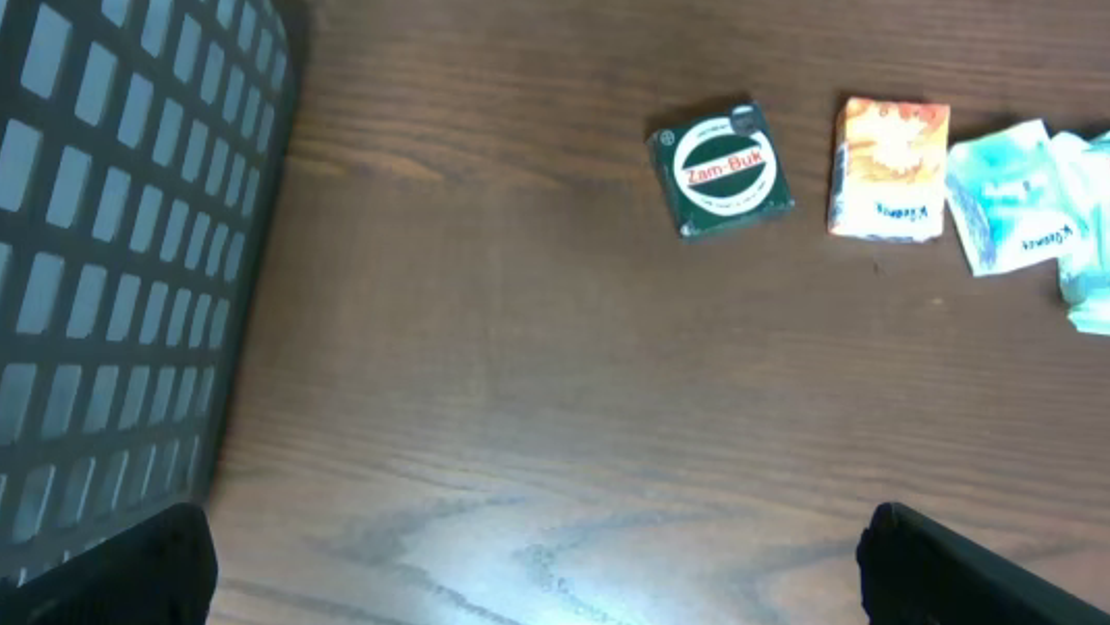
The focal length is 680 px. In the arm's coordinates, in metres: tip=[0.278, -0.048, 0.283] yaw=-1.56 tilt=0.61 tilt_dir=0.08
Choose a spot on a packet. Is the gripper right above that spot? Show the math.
Packet: pixel (1011, 210)
Spot straight below the gripper: (550, 440)
Gap right in the picture ~ 0.242 m
Gap up in the picture ~ 0.121 m
Picture right, in the arm's axes = (cos(yaw), sin(yaw)) = (cos(-1.56), sin(-1.56)) = (0.011, -1.000)
Picture up, in the arm's axes = (-sin(yaw), cos(yaw)) = (1.000, 0.011)
Move = gap right * picture right + gap up * picture up = 0.242 * (0.011, -1.000) + 0.121 * (1.000, 0.011) = (0.124, -0.241) m
Goal = tip + move = (0.278, -0.048) + (0.124, -0.241) = (0.402, -0.289) m
Distance to move = sqrt(0.124**2 + (-0.241)**2) = 0.271 m
Lined up (within 0.02 m)? 0.271 >= 0.02, so no
